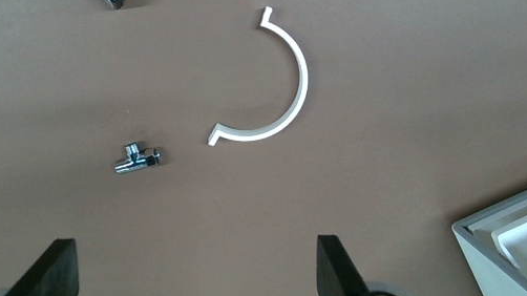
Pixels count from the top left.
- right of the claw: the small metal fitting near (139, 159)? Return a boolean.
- false
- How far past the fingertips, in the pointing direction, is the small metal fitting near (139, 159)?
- The small metal fitting near (139, 159) is 37.8cm ahead.
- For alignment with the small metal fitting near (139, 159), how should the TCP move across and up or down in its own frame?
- It's 10.5cm to the left and 6.0cm down.
